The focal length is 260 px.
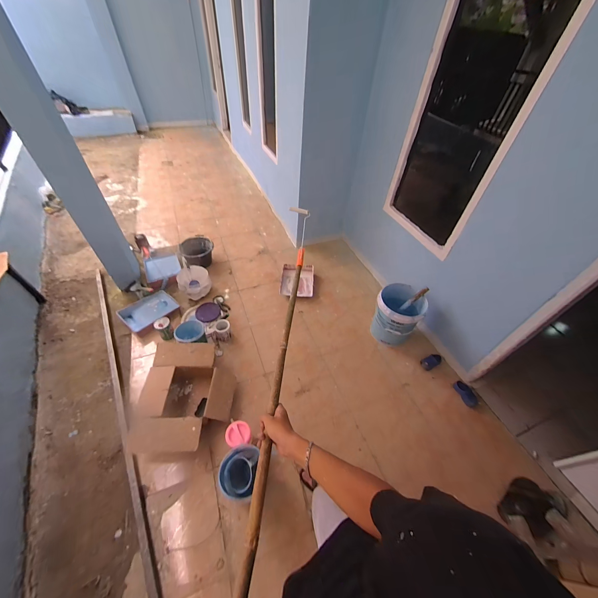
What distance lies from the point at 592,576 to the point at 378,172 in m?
2.335

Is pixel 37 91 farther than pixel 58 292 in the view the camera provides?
No

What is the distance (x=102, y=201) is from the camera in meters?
1.764

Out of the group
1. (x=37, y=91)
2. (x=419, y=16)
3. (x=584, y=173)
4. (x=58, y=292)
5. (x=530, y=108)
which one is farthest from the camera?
(x=58, y=292)

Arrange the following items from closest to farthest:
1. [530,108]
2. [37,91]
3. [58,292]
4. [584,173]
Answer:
1. [584,173]
2. [530,108]
3. [37,91]
4. [58,292]

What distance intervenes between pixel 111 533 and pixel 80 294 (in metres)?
1.746

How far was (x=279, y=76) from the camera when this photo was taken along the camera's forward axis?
2.014m

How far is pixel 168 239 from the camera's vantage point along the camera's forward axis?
258.0 cm

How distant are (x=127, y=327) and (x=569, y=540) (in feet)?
8.553

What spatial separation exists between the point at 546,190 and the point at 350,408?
1408 millimetres

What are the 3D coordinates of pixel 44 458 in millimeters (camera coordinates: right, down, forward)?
(-1310, 822, 1318)

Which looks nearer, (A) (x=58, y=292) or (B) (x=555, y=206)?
(B) (x=555, y=206)

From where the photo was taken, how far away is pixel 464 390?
1.599 metres

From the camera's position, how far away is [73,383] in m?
1.581

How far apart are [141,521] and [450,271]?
206.3 cm

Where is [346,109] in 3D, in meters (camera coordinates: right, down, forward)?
(0.366, -1.470, 1.987)

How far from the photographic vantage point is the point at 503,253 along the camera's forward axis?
128.7 cm

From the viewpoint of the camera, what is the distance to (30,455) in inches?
51.83

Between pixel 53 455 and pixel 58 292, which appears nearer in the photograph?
pixel 53 455

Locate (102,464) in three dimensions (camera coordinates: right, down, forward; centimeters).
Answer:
(-100.6, 84.5, 131.0)

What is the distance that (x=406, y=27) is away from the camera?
4.985 ft

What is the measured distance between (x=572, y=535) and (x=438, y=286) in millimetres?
1240

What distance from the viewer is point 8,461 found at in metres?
1.191
